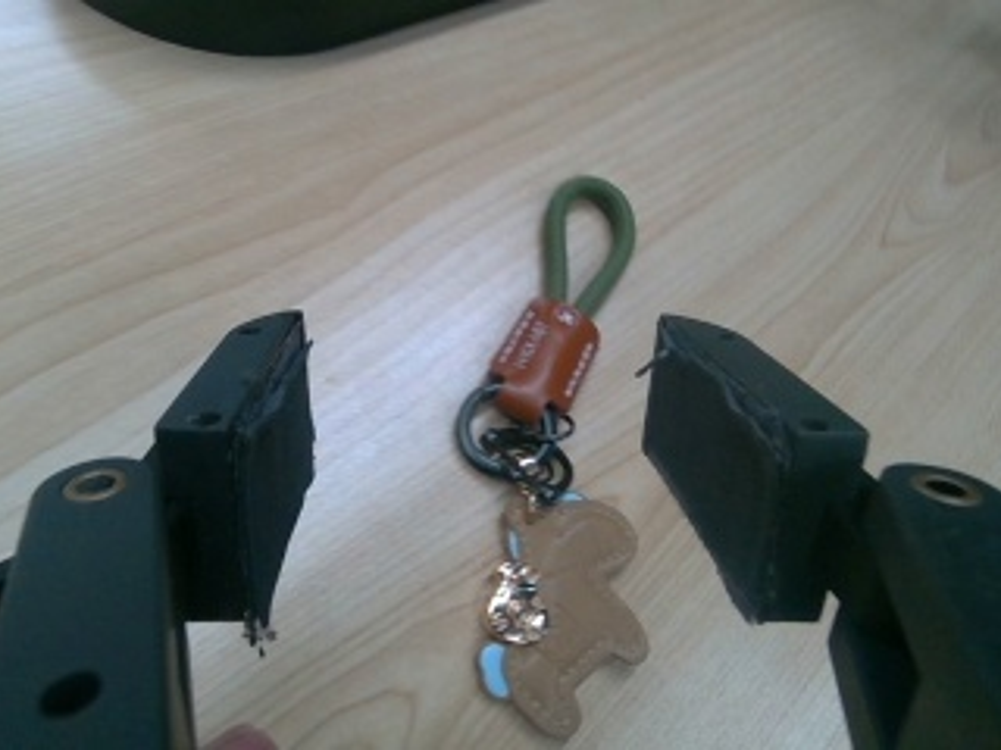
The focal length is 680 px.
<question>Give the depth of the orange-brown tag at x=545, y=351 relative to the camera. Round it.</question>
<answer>approximately 19 cm</answer>
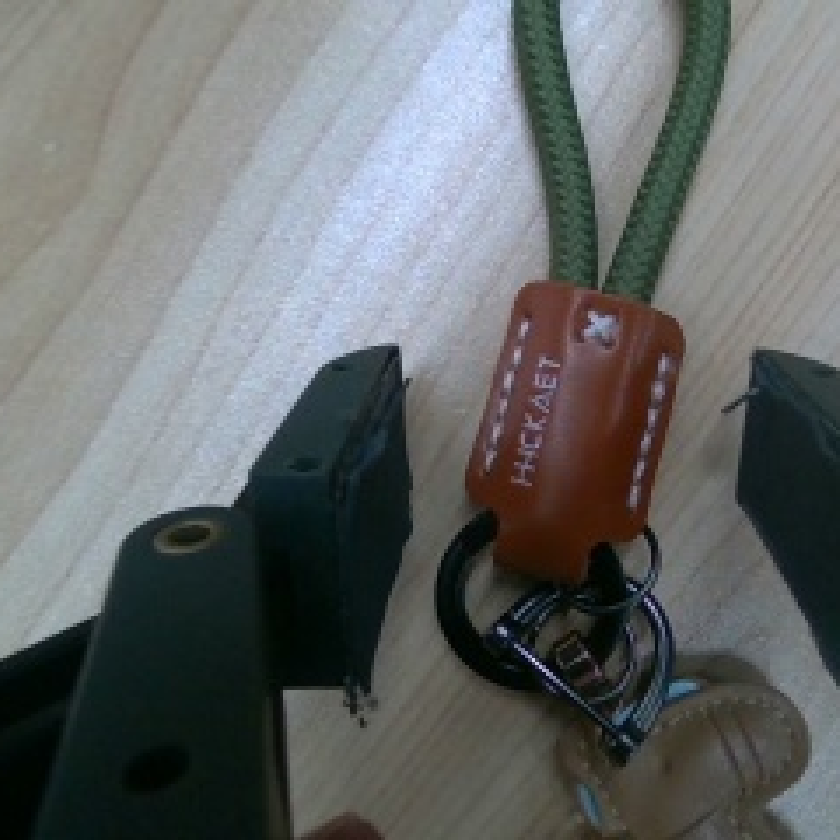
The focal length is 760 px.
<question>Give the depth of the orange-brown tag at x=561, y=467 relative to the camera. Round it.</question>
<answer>approximately 10 cm</answer>
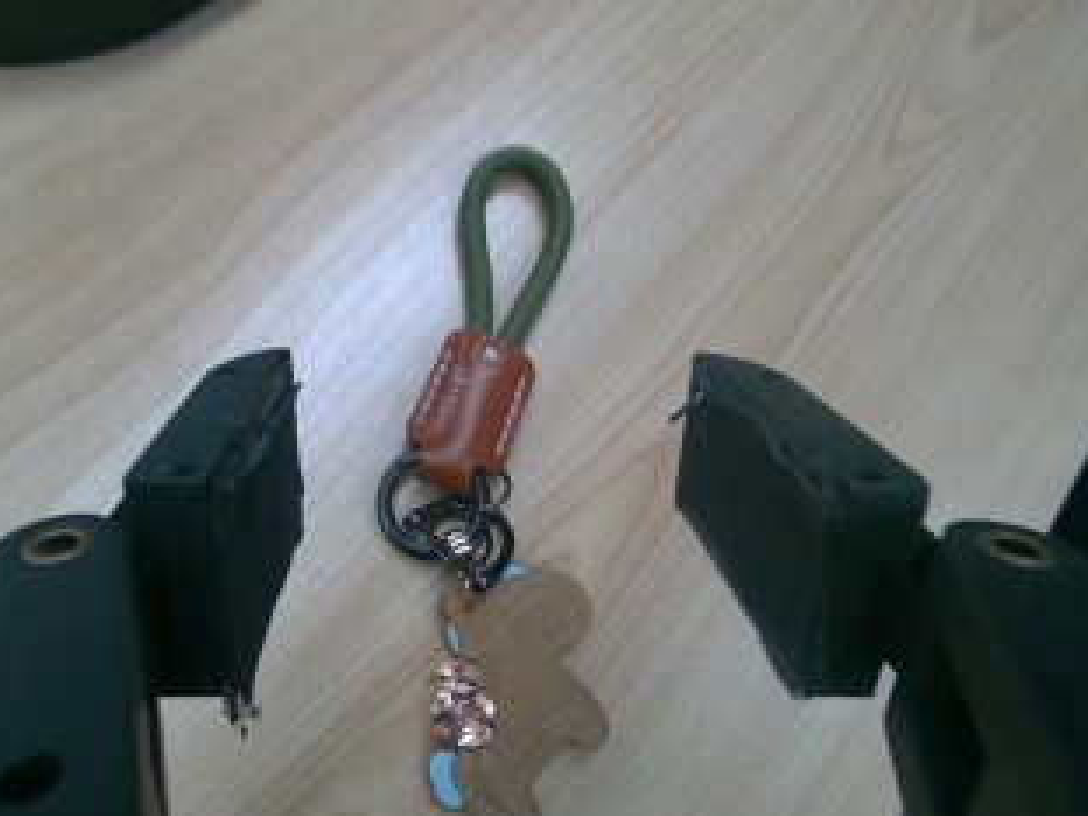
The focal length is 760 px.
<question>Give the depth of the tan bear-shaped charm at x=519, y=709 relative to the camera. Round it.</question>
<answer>approximately 17 cm</answer>
